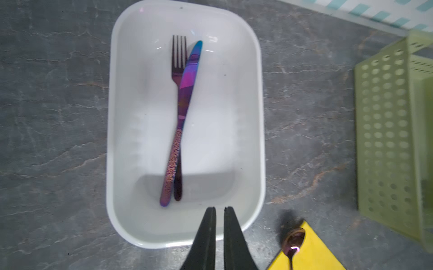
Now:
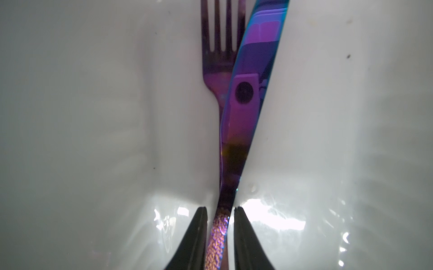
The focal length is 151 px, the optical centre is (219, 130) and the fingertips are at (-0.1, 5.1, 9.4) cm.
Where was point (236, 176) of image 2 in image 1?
[184, 116]
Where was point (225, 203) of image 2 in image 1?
[179, 127]
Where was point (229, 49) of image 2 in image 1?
[182, 68]
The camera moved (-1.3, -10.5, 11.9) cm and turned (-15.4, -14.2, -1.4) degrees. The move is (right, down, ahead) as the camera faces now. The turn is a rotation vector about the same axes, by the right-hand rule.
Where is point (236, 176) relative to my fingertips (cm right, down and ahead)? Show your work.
Same point in image 1: (184, 116)
Lens distortion: small
Corrected for the turn = (184, 116) rotated by (15.4, 14.2, 1.4) degrees = (222, 73)
Disparity in y = 73 - 176 = -103 px
Pixels from centre = 73 - 130 = -57 px
Depth = (focal length × move down - pixels from centre × move ahead) / disparity = (151 × (-10.5) - (-57) × 11.9) / (-103) = (-1585.5 - (-678.3)) / (-103) = -907.2 / (-103) = 8.8 cm
Right of the camera ≈ 1.0 cm
Down from the camera ≈ 2.5 cm
Offset = (right, down, depth) - fingertips = (1.0, 2.5, 8.8) - (-0.1, 5.1, 9.4) = (1.1, -2.6, -0.6) cm
Between the fingers? no
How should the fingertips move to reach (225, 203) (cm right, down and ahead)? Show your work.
Same point in image 1: (179, 127)
Lens distortion: small
Corrected for the turn = (179, 127) rotated by (15.4, 14.2, 1.4) degrees = (217, 85)
Disparity in y = 85 - 203 = -118 px
Pixels from centre = 85 - 130 = -45 px
Depth = (focal length × move down - pixels from centre × move ahead) / disparity = (151 × (-10.5) - (-45) × 11.9) / (-118) = (-1585.5 - (-535.5)) / (-118) = -1050 / (-118) = 8.9 cm
Right of the camera ≈ 0.4 cm
Down from the camera ≈ 4.0 cm
Offset = (right, down, depth) - fingertips = (0.4, 4.0, 8.9) - (-0.1, 5.1, 9.4) = (0.5, -1.1, -0.5) cm
Between the fingers? maybe
